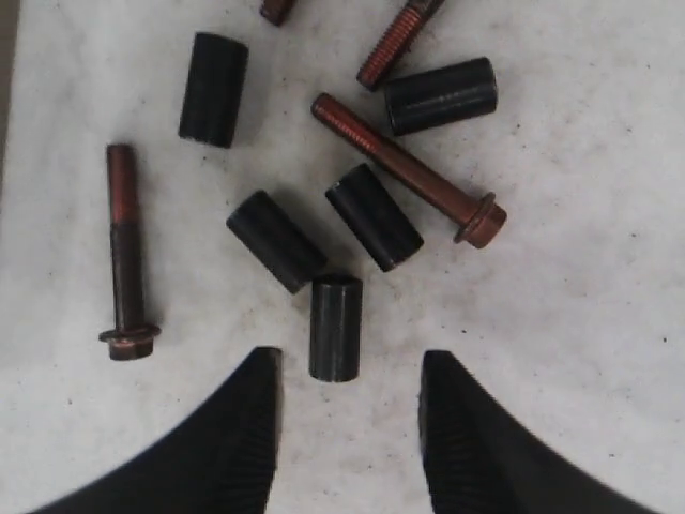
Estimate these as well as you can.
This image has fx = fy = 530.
**Question:** How far from the camera would you say pixel (483, 440) is, in mm?
**Answer:** Approximately 78 millimetres

**Question:** Work out how far pixel (181, 484) is from pixel (534, 64). Report lengths in mm.
**Answer:** Approximately 164 millimetres

**Question:** For this image, is the camera closer to pixel (181, 484) or not, when compared with pixel (486, 298)? Yes or no?
**Answer:** Yes

**Question:** does pixel (313, 156) exceed 110 millimetres in distance from the camera
Yes or no?
**Answer:** Yes

**Question:** How much distance separates the camera from pixel (534, 64), in mm?
**Answer:** Approximately 177 millimetres

**Question:** How far is pixel (185, 395) from where the picture was taken, in mm?
**Answer:** Approximately 201 millimetres

**Question:** Let me know the depth of pixel (9, 314). Report lengths in mm.
**Answer:** Approximately 203 millimetres

**Question:** Judging from the image, how far is pixel (486, 298) from pixel (483, 440), in mm?
**Answer:** Approximately 113 millimetres

